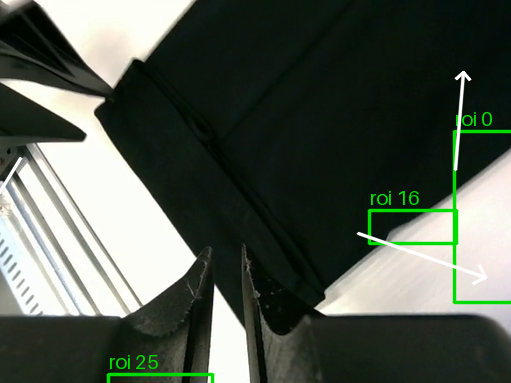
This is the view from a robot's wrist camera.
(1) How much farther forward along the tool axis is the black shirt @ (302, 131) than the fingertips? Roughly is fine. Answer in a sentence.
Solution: It's 13 centimetres.
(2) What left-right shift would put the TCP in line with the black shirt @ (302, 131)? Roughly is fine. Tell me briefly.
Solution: Roughly 6 centimetres right for the black shirt @ (302, 131).
